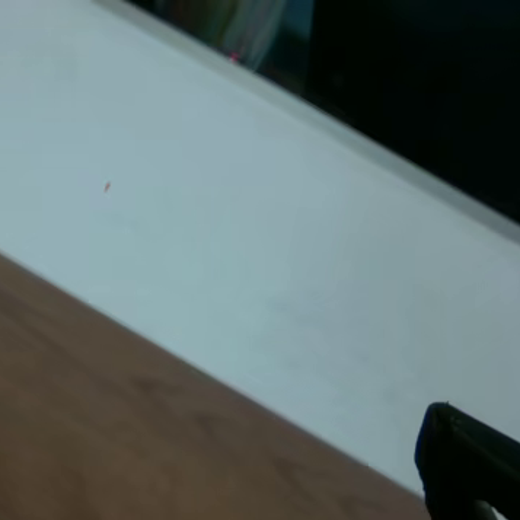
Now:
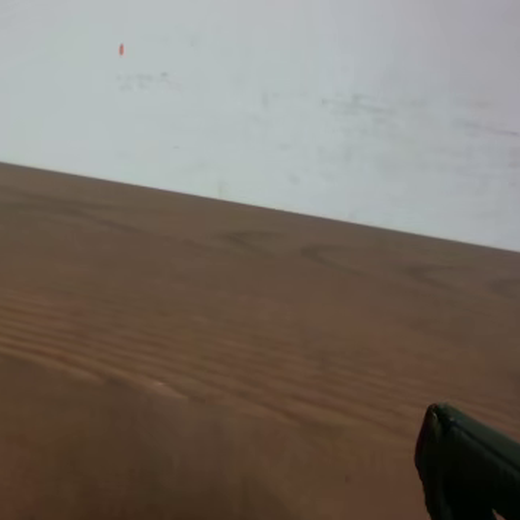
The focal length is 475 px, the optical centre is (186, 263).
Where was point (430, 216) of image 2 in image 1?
[313, 416]
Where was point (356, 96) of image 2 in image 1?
[283, 301]
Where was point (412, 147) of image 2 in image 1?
[315, 357]
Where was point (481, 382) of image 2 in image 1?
out of view
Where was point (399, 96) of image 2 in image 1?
[316, 314]
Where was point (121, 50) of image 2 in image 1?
[106, 187]
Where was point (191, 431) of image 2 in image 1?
out of view
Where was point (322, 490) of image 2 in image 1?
out of view
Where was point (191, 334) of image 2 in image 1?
[71, 484]
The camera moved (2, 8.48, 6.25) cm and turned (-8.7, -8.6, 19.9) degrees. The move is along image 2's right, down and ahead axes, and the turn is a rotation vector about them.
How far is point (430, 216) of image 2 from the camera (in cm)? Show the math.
Match in image 1: (313, 416)
Lens distortion: small
With the camera's turn undone = (313, 416) rotated by (8.7, 8.6, -19.9) degrees = (421, 282)
Parallax in y = 282 - 216 = 66 px
Pixels from centre = 282 - 263 = 19 px
Depth = (focal length * move down - pixels from centre * move ahead) / parallax = (475 * 8.48 - 19 * 6.25) / 66 = (4028 - 118.75) / 66 = 3909.25 / 66 = 59.2 cm
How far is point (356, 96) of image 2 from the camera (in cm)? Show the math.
Match in image 1: (283, 301)
Lens distortion: small
With the camera's turn undone = (283, 301) rotated by (8.7, 8.6, -19.9) degrees = (354, 180)
Parallax in y = 180 - 96 = 84 px
Pixels from centre = 180 - 263 = -83 px
Depth = (focal length * move down - pixels from centre * move ahead) / parallax = (475 * 8.48 - (-83) * 6.25) / 84 = (4028 - (-518.75)) / 84 = 4546.75 / 84 = 54.1 cm
